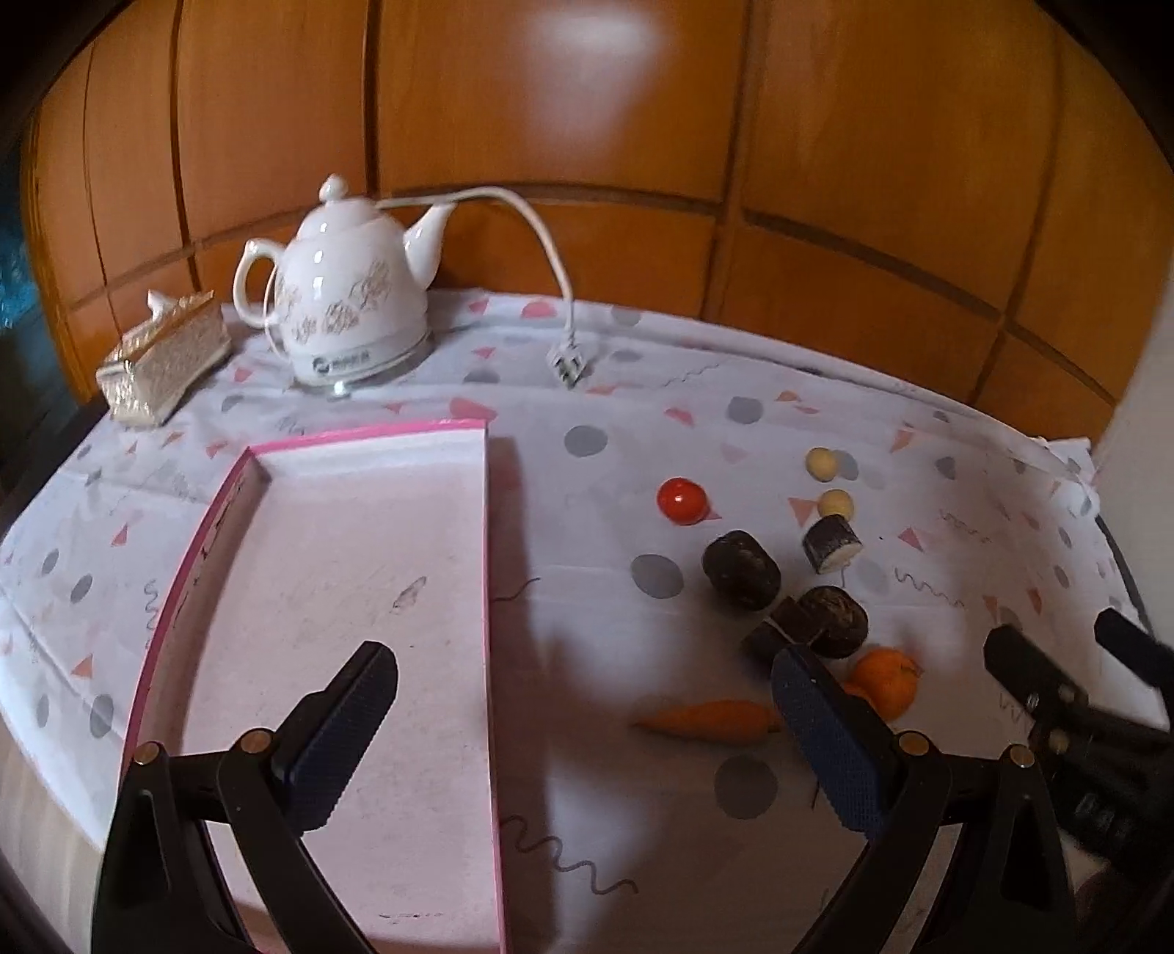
(1) Were the white kettle and the red tomato at pixel (680, 501) swapped, would the camera then see the red tomato at pixel (680, 501) to the left or right of the white kettle?
Solution: Left.
(2) In a left-right flipped copy of this picture, which side would the carrot be on relative to the white kettle, left or right?
Solution: Left.
(3) Which is safer from a crop that removes the bottom part of the photo, the red tomato at pixel (680, 501) or the carrot?
Solution: The red tomato.
(4) Trimming the image upward from its lower edge, which of the red tomato at pixel (680, 501) or the white kettle is the first to be trimmed off?
Solution: The red tomato.
